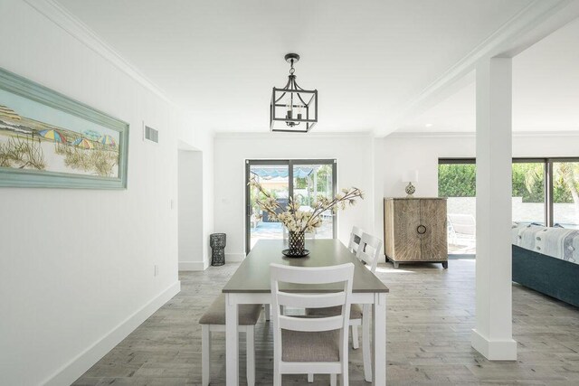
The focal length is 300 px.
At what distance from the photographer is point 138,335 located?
9.25 ft

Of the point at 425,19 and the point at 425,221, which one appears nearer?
the point at 425,19

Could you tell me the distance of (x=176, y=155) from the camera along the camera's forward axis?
414cm

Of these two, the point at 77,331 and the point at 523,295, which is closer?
the point at 77,331

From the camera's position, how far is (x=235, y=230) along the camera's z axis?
5.91 metres

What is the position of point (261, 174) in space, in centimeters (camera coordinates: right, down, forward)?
(-56, -37, 613)

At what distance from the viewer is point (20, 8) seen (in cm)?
172

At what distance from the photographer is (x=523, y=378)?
7.00 feet

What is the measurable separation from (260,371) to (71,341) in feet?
4.41

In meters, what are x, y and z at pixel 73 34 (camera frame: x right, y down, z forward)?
(-1.51, -1.11, 2.11)

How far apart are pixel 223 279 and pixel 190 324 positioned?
60.4 inches

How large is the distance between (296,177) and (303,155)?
0.46 metres

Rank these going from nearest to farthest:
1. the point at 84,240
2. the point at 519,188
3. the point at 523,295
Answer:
1. the point at 84,240
2. the point at 523,295
3. the point at 519,188

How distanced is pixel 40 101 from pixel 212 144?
158 inches

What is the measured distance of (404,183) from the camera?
20.0 feet

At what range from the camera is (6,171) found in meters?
1.60

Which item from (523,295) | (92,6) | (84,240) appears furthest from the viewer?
(523,295)

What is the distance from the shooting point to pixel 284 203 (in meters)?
6.28

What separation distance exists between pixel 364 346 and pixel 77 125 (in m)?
2.58

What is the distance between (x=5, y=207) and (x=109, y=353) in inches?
60.3

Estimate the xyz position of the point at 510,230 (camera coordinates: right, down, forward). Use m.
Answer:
(1.71, 0.29, 2.33)

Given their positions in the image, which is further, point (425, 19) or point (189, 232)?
point (189, 232)

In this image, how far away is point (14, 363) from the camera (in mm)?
1668
